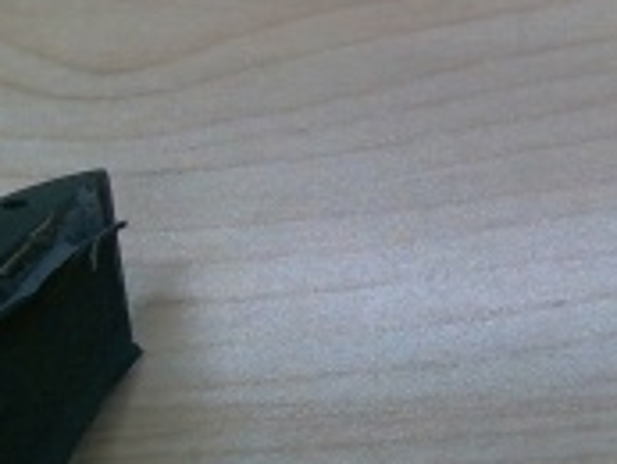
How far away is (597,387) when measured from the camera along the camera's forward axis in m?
0.09

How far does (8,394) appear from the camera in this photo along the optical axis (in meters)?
0.07

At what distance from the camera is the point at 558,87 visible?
10.6cm

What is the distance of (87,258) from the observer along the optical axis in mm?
80

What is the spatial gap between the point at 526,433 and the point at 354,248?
0.104ft

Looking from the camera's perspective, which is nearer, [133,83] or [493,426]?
[493,426]

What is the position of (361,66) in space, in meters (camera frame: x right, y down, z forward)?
(0.008, -0.024, 0.112)

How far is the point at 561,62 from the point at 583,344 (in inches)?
1.62

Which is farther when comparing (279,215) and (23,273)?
(279,215)

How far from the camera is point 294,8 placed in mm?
117

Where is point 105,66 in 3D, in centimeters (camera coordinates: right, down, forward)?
(-2.9, -2.5, 11.8)

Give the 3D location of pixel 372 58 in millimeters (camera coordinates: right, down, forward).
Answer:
(10, -25, 112)

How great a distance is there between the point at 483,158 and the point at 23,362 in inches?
2.43

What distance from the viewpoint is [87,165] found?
0.370 ft

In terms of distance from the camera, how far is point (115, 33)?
12.0 centimetres

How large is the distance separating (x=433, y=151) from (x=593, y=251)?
0.084 ft

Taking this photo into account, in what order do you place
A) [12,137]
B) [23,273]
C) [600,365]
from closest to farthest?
1. [23,273]
2. [600,365]
3. [12,137]

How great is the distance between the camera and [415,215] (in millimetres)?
103

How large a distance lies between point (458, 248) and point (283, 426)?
31mm

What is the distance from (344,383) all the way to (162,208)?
0.113 feet

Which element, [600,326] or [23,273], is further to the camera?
[600,326]

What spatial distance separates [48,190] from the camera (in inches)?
3.20

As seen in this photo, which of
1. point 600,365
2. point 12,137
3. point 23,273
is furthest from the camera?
point 12,137
